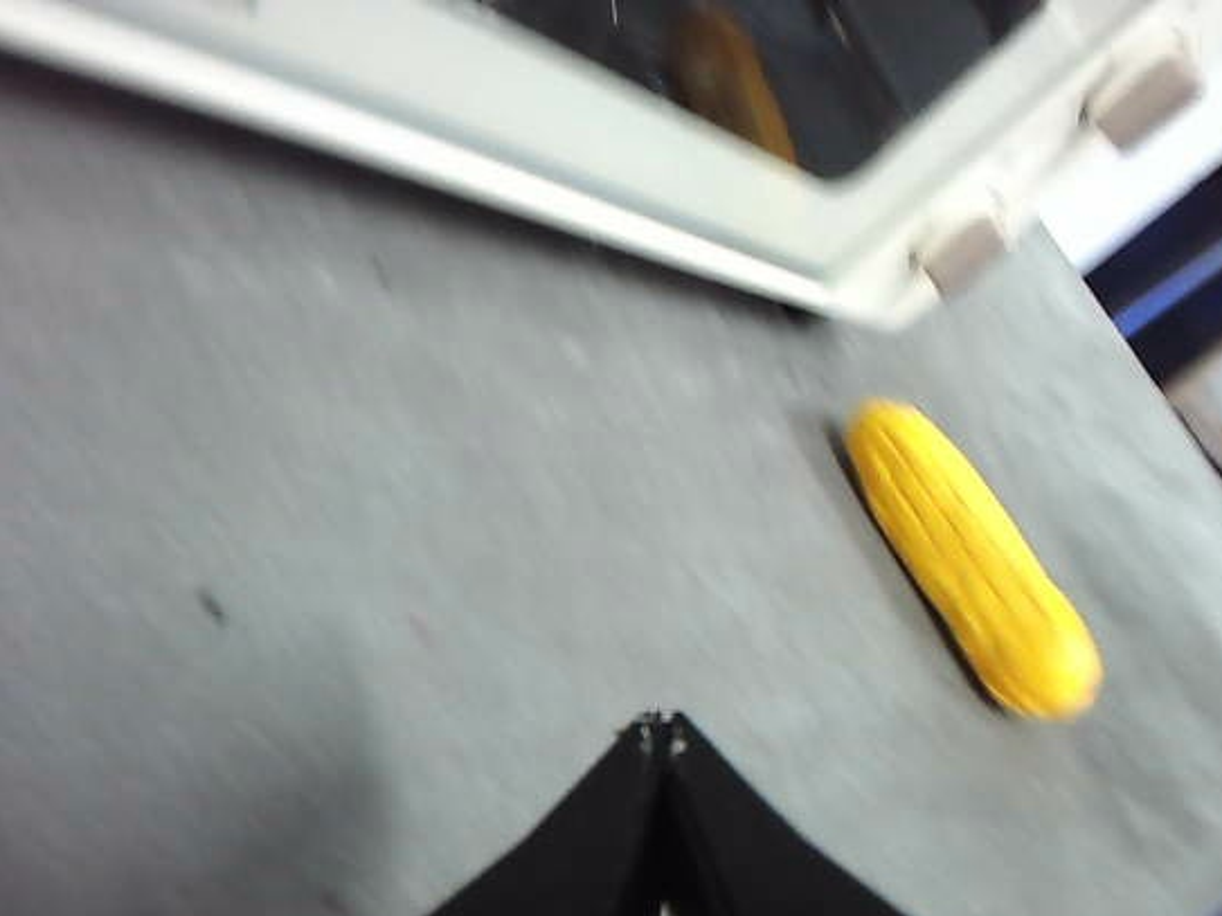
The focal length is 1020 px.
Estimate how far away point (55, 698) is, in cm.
16.1
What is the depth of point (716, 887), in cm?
8.7
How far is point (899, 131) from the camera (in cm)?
32.4
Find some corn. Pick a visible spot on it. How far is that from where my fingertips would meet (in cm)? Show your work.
Where the fingertips would meet: at (668, 787), depth ≈ 12.3 cm
Corn: at (1031, 651), depth ≈ 35.7 cm
Ahead = object depth − fingertip depth = 35.7 − 12.3 = 23.4 cm
Right of the fingertips ≈ 12.8 cm
Down from the fingertips ≈ 0.9 cm
Straight-line distance = √(ahead² + right² + down²) = √(23.4² + 12.8² + 0.9²) = 26.7 cm
